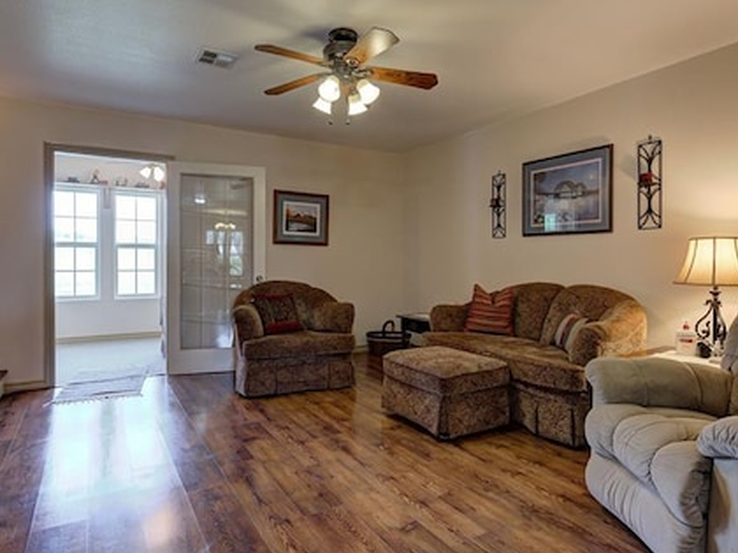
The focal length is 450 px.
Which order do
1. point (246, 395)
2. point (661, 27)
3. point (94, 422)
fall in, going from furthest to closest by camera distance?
point (246, 395) → point (94, 422) → point (661, 27)

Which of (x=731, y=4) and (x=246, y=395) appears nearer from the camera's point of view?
(x=731, y=4)

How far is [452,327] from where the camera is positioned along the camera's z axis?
162 inches

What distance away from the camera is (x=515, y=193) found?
4284 millimetres

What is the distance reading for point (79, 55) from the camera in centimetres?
280

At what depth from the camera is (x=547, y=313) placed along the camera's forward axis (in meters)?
3.75

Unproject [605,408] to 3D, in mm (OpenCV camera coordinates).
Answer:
(1075, 598, 2125)

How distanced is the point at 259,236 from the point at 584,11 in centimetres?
340

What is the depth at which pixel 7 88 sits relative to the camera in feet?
11.1

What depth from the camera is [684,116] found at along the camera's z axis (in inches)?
122

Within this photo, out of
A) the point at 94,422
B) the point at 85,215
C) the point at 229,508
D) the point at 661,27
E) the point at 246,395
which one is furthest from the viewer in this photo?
the point at 85,215

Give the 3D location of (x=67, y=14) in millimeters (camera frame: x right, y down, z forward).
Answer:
(-1641, -1424, 2310)

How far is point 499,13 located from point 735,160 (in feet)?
5.91

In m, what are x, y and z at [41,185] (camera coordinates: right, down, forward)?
(-2.86, -0.80, 3.75)

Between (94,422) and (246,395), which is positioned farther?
(246,395)

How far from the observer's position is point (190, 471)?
2.43 m

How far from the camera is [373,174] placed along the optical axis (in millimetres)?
5554

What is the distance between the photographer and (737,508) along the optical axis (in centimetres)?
152

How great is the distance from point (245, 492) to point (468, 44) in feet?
9.31

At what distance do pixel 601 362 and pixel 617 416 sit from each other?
29cm

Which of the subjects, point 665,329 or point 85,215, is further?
point 85,215

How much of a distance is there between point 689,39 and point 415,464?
3032 millimetres

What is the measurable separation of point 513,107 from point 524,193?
775 mm
